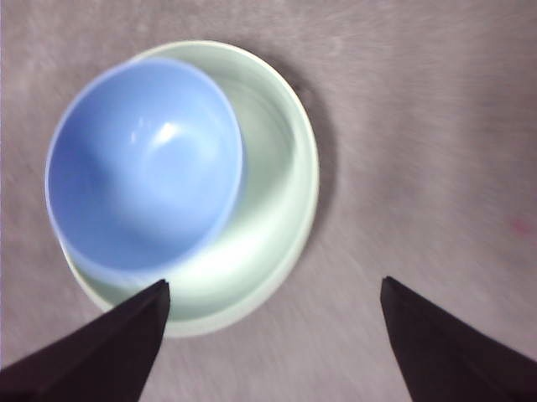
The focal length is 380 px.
Question: Viewed in portrait after an anticlockwise quarter-turn, does the bowl located at x=143, y=167 lie toward the bottom or top?
1) bottom 2) top
Answer: 1) bottom

Question: Would cropping away the left half of the photo leave the part of the bowl located at x=143, y=167 in it?
1) yes 2) no
Answer: 2) no

